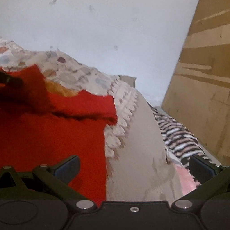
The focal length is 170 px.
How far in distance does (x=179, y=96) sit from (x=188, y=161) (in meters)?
0.95

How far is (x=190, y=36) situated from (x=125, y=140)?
4.795 ft

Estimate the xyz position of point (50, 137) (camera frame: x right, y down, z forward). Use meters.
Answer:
(-0.101, 0.035, 0.246)

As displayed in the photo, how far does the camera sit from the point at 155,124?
23.72 inches

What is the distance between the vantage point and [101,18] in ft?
4.62

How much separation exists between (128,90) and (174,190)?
58.7 cm

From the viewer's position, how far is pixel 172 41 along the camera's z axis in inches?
57.76

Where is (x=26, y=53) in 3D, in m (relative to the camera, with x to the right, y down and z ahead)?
(-0.412, -0.277, 0.663)

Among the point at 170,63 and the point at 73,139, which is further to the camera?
the point at 170,63

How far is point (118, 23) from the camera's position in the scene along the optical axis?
4.675 feet

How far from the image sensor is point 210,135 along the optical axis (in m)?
0.79

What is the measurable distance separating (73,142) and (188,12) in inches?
69.08

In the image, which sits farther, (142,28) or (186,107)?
(142,28)

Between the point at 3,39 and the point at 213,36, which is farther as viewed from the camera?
the point at 213,36

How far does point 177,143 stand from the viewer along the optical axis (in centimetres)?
55.6

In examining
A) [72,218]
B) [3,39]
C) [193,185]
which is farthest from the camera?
[3,39]

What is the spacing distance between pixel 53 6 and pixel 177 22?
1253 mm

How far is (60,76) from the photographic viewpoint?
631 mm

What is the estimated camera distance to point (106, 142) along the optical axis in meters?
0.32

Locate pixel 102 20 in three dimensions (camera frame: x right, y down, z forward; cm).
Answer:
(-14.2, -88.5, 141.3)

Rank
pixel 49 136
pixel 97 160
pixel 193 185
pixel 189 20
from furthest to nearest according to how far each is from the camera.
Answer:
pixel 189 20, pixel 193 185, pixel 49 136, pixel 97 160

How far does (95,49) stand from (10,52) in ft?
3.24

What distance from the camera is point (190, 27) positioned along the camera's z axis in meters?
1.39
